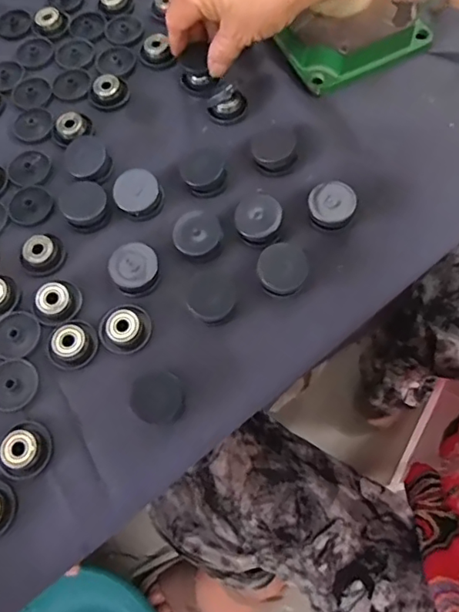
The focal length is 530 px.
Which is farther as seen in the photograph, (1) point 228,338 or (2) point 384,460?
(2) point 384,460

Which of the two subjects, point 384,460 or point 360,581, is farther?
point 384,460

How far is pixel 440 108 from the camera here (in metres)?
0.42

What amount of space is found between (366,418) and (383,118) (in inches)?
19.30

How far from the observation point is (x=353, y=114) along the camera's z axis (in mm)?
416

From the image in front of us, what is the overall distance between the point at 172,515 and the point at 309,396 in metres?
0.44

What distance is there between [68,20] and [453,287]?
1.368 feet

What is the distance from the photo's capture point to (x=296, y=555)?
1.278 feet

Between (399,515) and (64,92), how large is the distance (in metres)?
0.45

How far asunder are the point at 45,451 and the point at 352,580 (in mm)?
229

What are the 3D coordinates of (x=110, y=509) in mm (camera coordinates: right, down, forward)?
(-71, 121, 324)

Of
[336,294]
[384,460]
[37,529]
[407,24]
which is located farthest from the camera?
[384,460]

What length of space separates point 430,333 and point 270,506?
0.762ft

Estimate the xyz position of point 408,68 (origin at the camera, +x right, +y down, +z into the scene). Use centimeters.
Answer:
(14.8, -19.6, 43.2)

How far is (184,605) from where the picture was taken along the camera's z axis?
27.38 inches

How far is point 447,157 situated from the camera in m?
0.40

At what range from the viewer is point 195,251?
1.194ft

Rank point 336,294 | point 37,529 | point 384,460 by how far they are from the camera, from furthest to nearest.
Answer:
point 384,460 → point 336,294 → point 37,529

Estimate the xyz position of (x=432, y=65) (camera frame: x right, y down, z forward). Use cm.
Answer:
(16.8, -19.9, 43.0)

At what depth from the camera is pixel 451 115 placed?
1.355 feet

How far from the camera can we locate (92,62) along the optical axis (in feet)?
1.48

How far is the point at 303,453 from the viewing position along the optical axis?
417 mm

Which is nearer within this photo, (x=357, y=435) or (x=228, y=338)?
(x=228, y=338)
